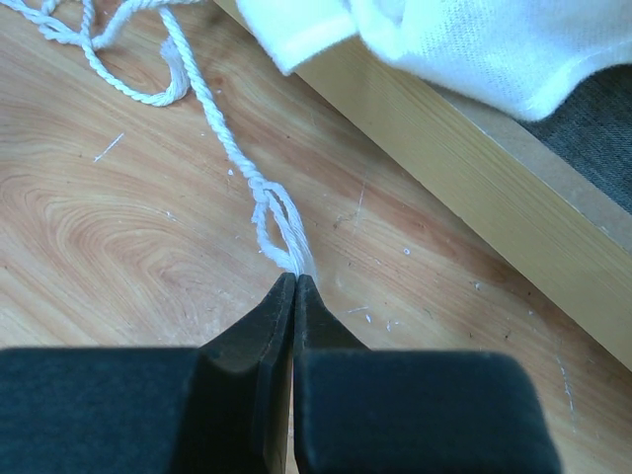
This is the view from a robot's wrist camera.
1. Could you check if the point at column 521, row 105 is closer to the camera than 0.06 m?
nope
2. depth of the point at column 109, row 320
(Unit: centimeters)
Roughly 19.3 cm from the viewpoint.
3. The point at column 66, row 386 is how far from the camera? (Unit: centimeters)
It's 3.1 cm away.
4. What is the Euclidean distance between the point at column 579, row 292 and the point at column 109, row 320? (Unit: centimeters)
Roughly 20.6 cm.
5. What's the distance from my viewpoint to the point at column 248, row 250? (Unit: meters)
Estimated at 0.201 m.
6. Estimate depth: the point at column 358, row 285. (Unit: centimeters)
Looks like 19.7 cm.
